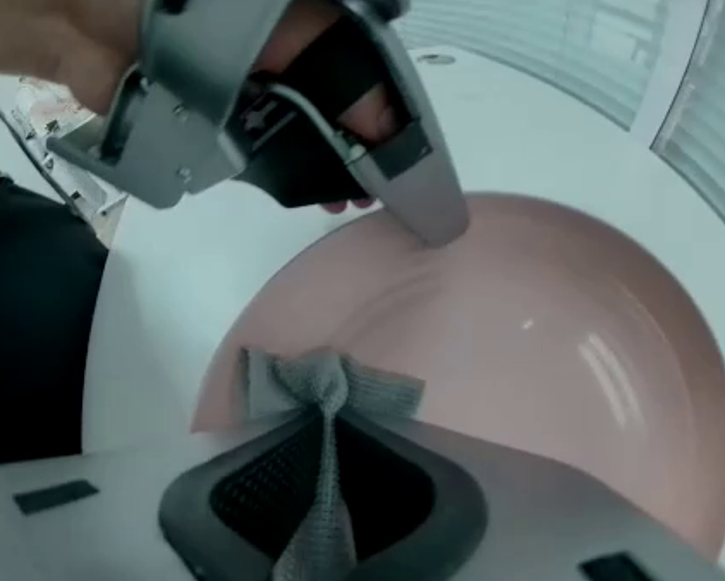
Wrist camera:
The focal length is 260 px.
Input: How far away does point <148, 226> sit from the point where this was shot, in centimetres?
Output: Roughly 21.7 cm
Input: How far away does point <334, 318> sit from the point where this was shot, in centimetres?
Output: Roughly 13.5 cm
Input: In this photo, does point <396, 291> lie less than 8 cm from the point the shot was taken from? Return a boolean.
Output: False
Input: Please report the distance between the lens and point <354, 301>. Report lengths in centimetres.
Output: Roughly 13.7 cm
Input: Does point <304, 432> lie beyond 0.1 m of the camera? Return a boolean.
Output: False
